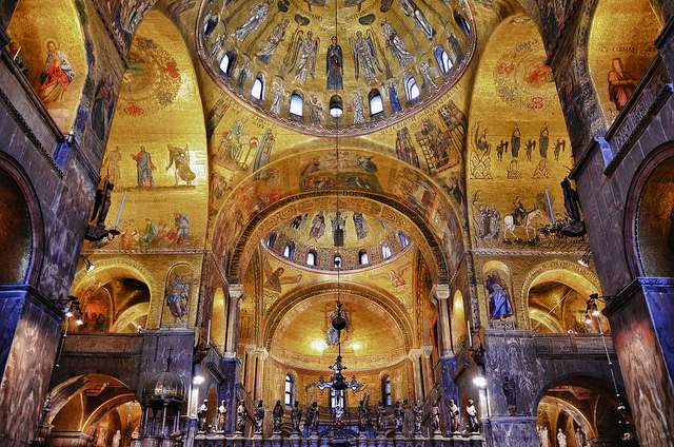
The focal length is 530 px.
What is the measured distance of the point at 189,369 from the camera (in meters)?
16.2

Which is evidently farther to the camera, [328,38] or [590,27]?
[328,38]

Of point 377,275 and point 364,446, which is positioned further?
point 377,275

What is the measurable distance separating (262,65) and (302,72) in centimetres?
172

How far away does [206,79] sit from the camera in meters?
17.2

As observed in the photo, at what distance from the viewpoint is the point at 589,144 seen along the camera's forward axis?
30.3 ft

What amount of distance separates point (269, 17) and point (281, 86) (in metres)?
2.56

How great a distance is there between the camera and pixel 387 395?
2942 centimetres

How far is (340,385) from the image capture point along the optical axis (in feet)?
45.6

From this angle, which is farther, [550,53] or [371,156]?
[371,156]

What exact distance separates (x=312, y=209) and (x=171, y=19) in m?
10.1

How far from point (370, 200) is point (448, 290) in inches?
191

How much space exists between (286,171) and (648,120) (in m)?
14.6

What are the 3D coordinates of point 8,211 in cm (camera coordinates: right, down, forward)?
(-505, -19, 812)

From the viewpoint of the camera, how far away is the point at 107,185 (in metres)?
10.6

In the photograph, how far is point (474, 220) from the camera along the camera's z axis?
18.6m

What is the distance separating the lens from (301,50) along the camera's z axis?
817 inches

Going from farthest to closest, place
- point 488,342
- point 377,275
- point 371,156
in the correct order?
1. point 377,275
2. point 371,156
3. point 488,342

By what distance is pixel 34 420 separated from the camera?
808 centimetres

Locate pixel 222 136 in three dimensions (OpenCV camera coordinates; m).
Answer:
(-4.03, -3.07, 18.64)

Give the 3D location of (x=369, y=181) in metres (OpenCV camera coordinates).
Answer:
(1.31, -1.70, 21.59)

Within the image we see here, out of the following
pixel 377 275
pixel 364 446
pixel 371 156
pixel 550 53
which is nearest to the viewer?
pixel 550 53

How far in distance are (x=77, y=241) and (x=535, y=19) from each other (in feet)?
34.7
